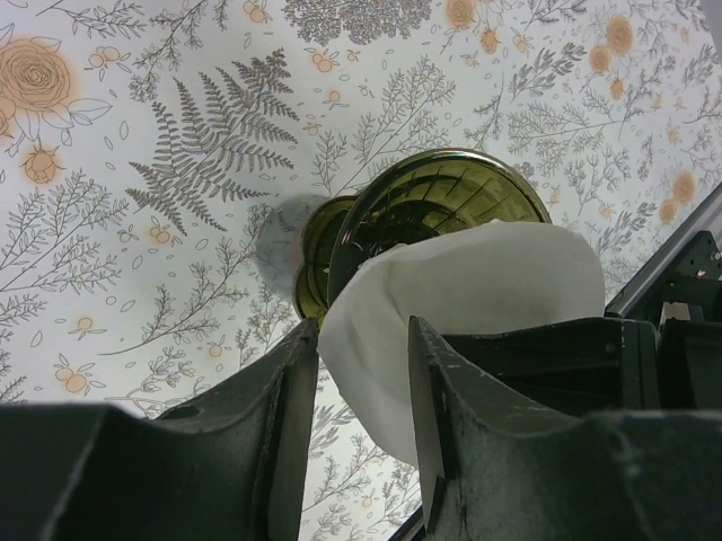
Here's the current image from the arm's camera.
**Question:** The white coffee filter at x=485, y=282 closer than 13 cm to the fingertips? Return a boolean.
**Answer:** true

